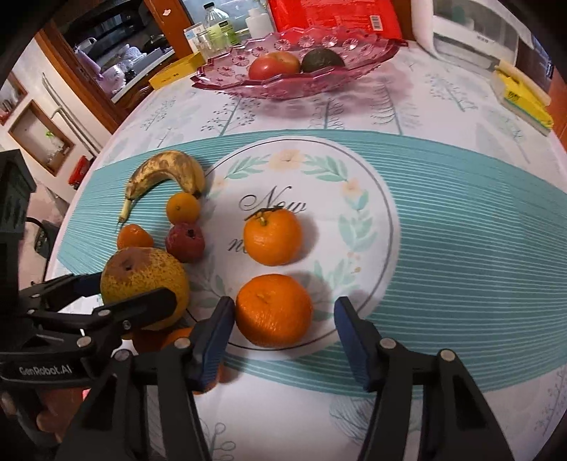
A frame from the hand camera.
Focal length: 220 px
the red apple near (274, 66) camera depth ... 0.193 m
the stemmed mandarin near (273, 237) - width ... 0.039 m
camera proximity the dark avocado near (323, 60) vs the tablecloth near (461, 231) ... The tablecloth
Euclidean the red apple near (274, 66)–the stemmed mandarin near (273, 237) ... 0.216 m
